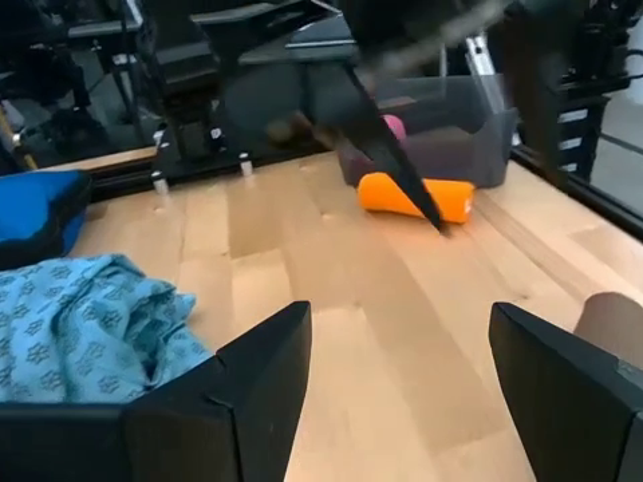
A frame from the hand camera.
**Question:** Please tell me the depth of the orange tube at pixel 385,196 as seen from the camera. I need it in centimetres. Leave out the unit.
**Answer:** 43.6

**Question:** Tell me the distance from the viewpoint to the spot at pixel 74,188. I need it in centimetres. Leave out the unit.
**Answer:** 55.4

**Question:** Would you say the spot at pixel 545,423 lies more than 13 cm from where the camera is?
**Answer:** no

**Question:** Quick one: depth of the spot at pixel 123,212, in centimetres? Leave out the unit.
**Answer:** 58.3

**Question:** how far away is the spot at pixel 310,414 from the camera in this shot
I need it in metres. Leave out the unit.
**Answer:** 0.275

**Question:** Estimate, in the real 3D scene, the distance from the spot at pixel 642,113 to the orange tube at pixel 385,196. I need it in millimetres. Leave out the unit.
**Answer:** 2775

